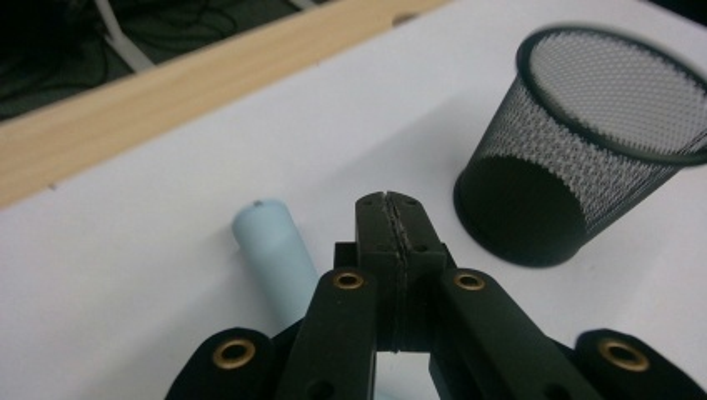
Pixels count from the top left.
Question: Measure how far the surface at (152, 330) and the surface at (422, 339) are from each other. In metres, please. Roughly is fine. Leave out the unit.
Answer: 0.14

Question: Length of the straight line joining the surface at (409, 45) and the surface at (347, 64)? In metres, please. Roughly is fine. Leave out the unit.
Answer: 0.07

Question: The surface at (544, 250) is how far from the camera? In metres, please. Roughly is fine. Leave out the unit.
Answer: 0.20

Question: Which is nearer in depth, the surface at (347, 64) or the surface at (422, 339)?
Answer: surface at (422, 339)

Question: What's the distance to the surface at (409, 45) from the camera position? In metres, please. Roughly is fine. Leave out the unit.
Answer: 0.33

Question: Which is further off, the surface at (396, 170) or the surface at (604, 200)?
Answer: surface at (396, 170)

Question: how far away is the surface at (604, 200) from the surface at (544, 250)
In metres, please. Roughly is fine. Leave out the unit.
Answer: 0.05

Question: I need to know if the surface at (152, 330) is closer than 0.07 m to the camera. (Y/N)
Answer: N

